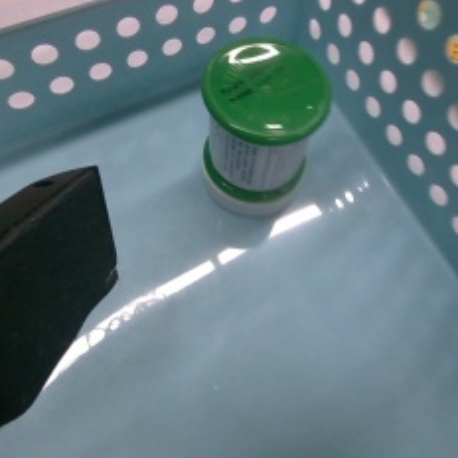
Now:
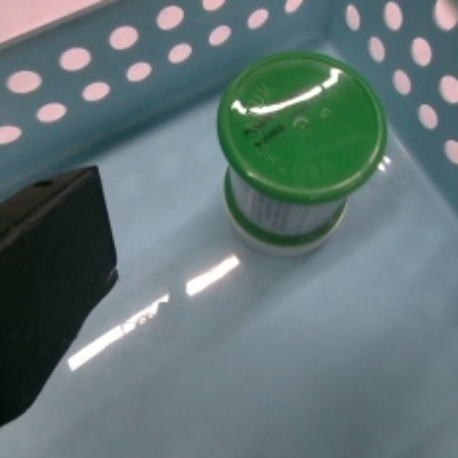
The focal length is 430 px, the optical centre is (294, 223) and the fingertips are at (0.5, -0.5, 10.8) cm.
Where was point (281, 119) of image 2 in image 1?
[250, 84]
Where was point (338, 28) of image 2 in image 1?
[303, 39]
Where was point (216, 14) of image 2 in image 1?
[204, 17]
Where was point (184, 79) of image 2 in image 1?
[173, 71]
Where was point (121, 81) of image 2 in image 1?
[122, 65]
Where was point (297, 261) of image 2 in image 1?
[263, 222]
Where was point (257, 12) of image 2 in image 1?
[237, 19]
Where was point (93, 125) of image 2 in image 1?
[96, 101]
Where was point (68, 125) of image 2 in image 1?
[74, 98]
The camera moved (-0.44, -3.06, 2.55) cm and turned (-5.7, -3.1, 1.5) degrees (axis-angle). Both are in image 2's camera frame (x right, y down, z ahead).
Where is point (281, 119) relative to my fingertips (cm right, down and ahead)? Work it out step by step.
In image 1: (250, 84)
Lens distortion: small
With the camera's turn undone = (250, 84) rotated by (5.7, 3.1, -1.5) degrees = (268, 37)
Shift in y = 37 − 119 = -82 px
Pixels from centre = 37 − 223 = -186 px
Depth = (focal length × move down − pixels from centre × move ahead) ÷ shift = (430 × (-3.06) − (-186) × 2.55) ÷ (-82) = (-1315.8 − (-474.3)) ÷ (-82) = -841.5 ÷ (-82) = 10.3 cm
Right of the camera = (x − centre x) × depth ÷ focal length = (281 − 294) × 10.3 ÷ 430 = -0.3 cm
Down from the camera = (y − centre y) × depth ÷ focal length = (119 − 223) × 10.3 ÷ 430 = -2.5 cm
Offset = (right, down, depth) − fingertips = (-0.3, -2.5, 10.3) − (0.5, -0.5, 10.8) = (-0.8, -2.0, -0.5) cm
Between the fingers? no
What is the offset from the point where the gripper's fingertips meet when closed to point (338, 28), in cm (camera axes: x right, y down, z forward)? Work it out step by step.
In image 1: (303, 39)
Lens distortion: small
With the camera's turn undone = (303, 39) rotated by (5.7, 3.1, -1.5) degrees = (322, -15)
Shift in y = -15 − 28 = -43 px
Pixels from centre = -15 − 223 = -238 px
Depth = (focal length × move down − pixels from centre × move ahead) ÷ shift = (430 × (-3.06) − (-238) × 2.55) ÷ (-43) = (-1315.8 − (-606.9)) ÷ (-43) = -708.9 ÷ (-43) = 16.5 cm
Right of the camera = (x − centre x) × depth ÷ focal length = (338 − 294) × 16.5 ÷ 430 = 1.7 cm
Down from the camera = (y − centre y) × depth ÷ focal length = (28 − 223) × 16.5 ÷ 430 = -7.5 cm
Offset = (right, down, depth) − fingertips = (1.7, -7.5, 16.5) − (0.5, -0.5, 10.8) = (1.2, -7.0, 5.7) cm
Between the fingers? no
